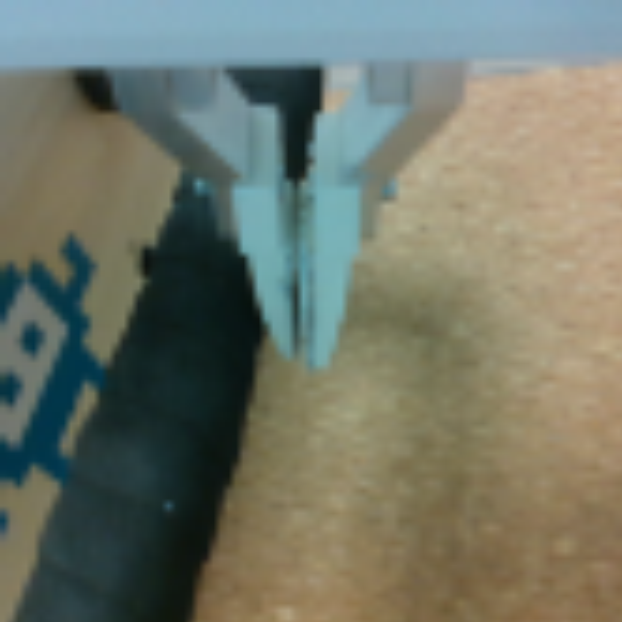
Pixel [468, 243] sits 0.358 meters from the camera.
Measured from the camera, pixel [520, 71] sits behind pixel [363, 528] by 0.121 meters.
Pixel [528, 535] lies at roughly 0.276 meters from the camera.
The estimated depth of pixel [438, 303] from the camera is 0.343 meters.
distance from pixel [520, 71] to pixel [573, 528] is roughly 0.246 meters
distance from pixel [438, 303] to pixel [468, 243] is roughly 0.035 meters
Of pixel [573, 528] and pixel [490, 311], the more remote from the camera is pixel [490, 311].
